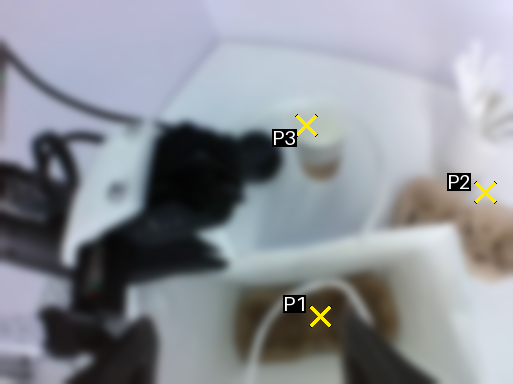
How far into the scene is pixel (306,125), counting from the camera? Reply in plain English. Approximately 0.363 m.
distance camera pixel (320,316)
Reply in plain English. Depth: 0.326 m.
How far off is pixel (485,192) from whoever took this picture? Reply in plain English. About 0.362 m from the camera.
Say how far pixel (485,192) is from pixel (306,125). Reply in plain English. Approximately 0.349 m.
